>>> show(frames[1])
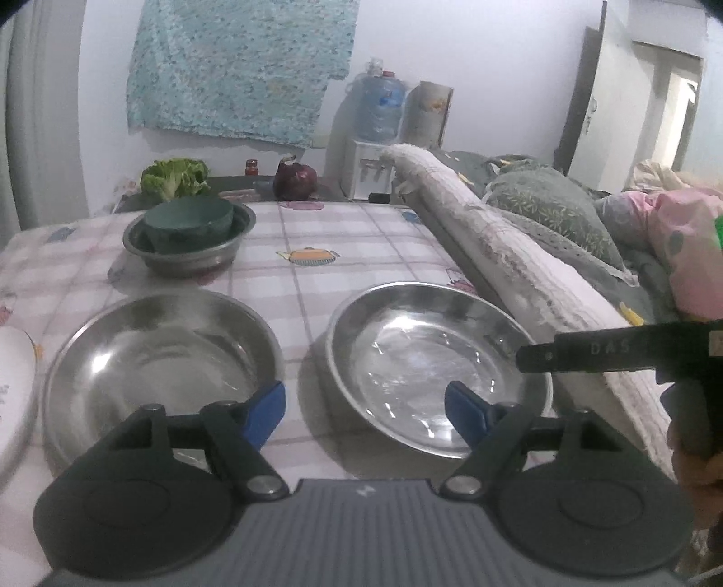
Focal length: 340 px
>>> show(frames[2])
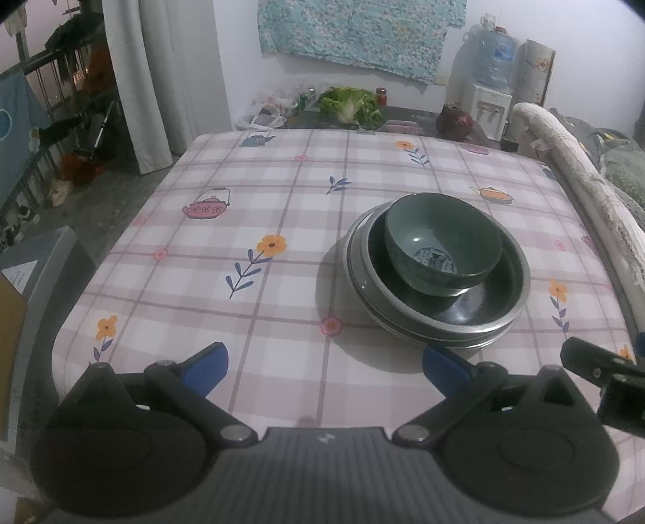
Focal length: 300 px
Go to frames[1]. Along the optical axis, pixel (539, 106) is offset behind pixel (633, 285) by 149.2 centimeters.
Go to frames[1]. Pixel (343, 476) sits 20.7 centimeters from the camera.
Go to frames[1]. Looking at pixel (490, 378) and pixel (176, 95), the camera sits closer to pixel (490, 378).
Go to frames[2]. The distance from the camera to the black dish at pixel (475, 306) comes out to 28.9 centimeters.
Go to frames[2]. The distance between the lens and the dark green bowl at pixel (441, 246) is 32.0 centimeters.
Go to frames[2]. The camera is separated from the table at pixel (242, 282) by 32.2 centimeters.
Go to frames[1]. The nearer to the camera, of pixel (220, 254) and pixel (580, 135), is pixel (220, 254).
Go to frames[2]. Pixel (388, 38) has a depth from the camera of 151.6 centimeters.
